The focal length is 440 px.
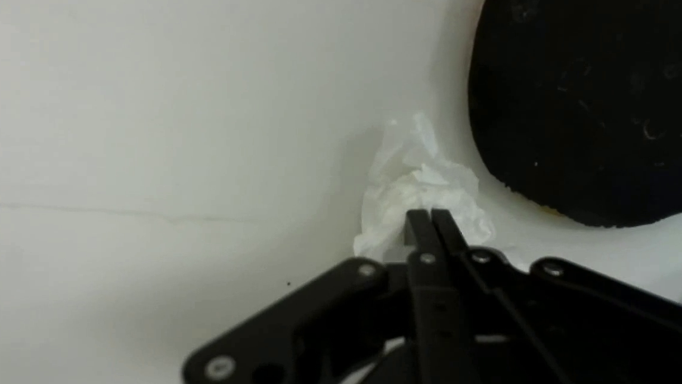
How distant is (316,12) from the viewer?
17.3cm

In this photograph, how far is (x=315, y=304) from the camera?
105 mm

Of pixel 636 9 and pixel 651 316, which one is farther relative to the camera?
pixel 636 9

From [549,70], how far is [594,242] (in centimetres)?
9.4

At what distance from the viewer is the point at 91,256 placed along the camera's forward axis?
217 millimetres

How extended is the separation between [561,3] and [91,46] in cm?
18.4

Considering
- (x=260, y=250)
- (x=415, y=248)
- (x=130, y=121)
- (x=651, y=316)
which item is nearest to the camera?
(x=651, y=316)

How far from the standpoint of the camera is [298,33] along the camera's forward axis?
0.578ft

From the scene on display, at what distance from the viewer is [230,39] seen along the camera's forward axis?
17.7 centimetres

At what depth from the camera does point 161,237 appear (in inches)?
8.36

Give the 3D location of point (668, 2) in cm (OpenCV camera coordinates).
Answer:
(12.2, -7.0, 16.1)

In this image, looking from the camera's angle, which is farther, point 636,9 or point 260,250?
point 260,250

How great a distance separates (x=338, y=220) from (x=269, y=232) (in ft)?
0.111

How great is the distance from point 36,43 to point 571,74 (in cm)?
21.5

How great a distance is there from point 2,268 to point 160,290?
0.077m

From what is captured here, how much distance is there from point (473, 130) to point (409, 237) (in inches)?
2.51

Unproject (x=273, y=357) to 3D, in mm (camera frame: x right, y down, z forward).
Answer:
(-14, 34, 89)

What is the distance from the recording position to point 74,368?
246 millimetres

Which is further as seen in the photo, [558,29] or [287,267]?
[287,267]

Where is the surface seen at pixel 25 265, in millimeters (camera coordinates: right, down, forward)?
(-156, 36, 220)

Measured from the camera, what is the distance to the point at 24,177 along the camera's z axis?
201 millimetres

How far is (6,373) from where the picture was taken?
0.247 meters

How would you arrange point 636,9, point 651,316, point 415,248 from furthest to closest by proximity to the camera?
point 636,9 → point 415,248 → point 651,316
